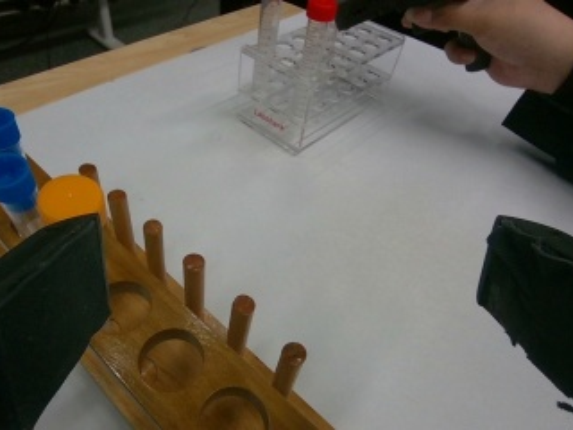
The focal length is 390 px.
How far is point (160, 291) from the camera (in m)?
0.153
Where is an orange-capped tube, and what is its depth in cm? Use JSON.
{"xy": [70, 197], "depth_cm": 12.9}
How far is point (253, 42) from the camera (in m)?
0.510
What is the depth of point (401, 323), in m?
0.250
